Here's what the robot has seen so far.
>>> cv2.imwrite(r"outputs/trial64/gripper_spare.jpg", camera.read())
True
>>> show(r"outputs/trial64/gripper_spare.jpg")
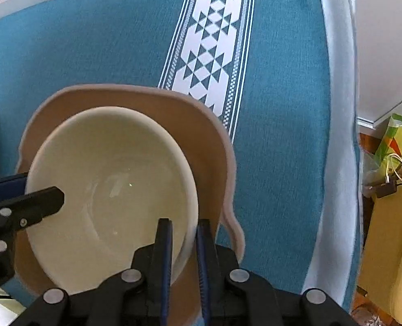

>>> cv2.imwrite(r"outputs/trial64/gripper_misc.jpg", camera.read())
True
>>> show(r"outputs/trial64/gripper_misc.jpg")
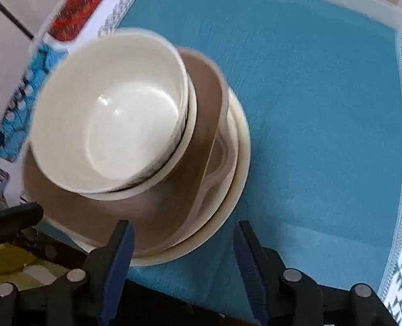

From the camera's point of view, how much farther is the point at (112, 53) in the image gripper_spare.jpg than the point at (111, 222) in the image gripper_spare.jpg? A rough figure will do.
The point at (112, 53) in the image gripper_spare.jpg sits 55 millimeters further back.
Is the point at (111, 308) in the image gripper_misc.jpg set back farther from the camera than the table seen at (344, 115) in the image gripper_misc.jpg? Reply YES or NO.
NO
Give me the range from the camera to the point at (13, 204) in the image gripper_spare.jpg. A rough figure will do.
Estimated at 90 millimeters.
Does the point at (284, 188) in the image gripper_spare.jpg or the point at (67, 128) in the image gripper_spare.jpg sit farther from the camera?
The point at (284, 188) in the image gripper_spare.jpg is the farther one.
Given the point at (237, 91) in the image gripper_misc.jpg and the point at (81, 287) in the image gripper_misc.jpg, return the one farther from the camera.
The point at (237, 91) in the image gripper_misc.jpg is farther.
